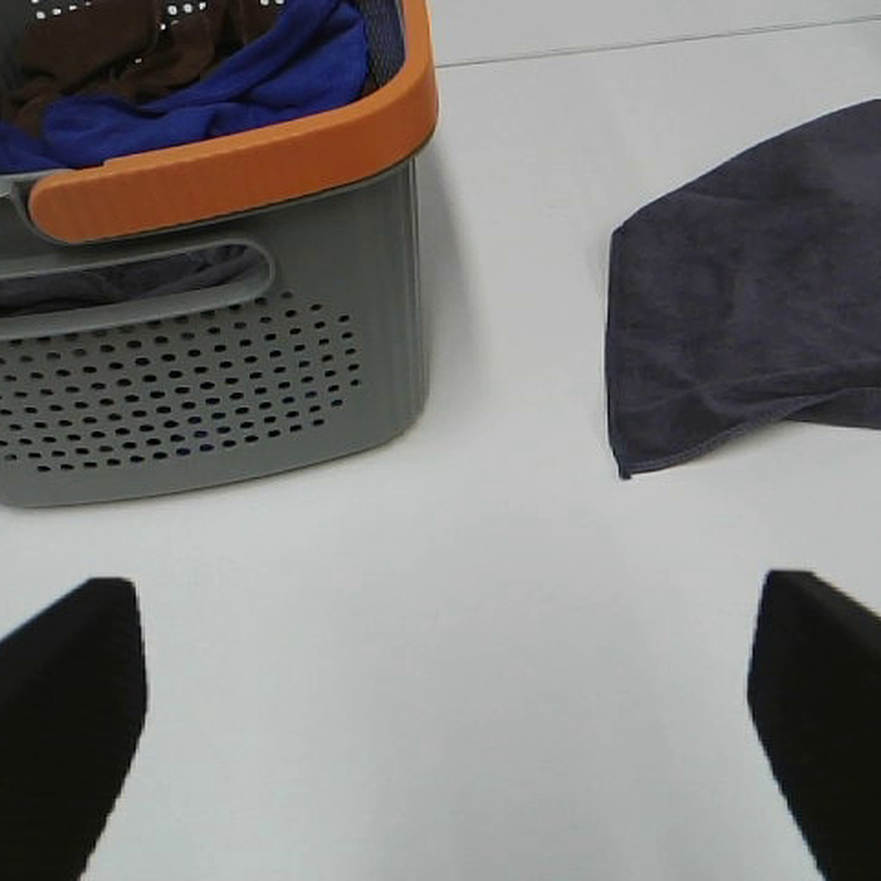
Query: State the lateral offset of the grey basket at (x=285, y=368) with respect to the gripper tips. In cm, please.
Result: 6.5 centimeters left
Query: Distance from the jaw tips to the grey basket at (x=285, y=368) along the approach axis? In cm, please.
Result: Approx. 26.7 centimeters
